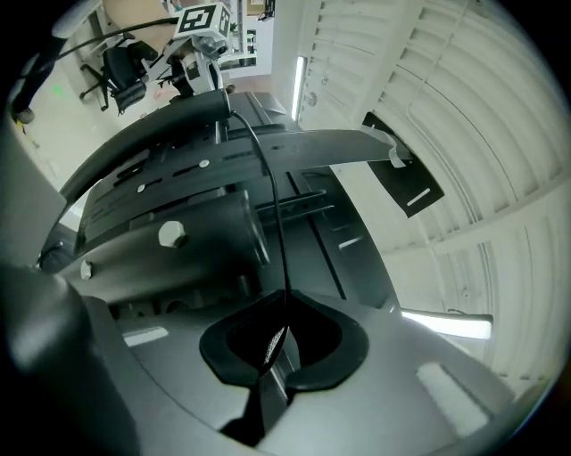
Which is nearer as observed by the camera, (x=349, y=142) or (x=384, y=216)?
(x=349, y=142)

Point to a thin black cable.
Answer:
[276, 198]

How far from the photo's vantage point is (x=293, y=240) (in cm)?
19.7

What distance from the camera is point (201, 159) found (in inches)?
5.18

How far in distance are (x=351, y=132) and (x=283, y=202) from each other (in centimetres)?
16.0

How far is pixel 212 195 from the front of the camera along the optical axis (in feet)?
0.390

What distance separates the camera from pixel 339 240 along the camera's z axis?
0.216m

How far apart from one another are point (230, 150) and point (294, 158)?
0.076 metres

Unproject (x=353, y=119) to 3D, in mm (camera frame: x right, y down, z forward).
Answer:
(717, -1130, 1118)

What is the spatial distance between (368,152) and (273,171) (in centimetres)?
14.6

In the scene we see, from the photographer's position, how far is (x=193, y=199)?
0.379ft

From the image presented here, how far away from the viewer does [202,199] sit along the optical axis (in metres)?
0.116

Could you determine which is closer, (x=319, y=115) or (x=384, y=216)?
(x=384, y=216)

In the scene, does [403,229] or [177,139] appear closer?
[177,139]

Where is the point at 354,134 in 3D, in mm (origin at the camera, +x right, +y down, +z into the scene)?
(108, -145, 174)

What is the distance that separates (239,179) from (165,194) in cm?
8.4

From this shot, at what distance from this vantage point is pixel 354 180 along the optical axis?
1.723m

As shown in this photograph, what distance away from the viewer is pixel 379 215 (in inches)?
58.38
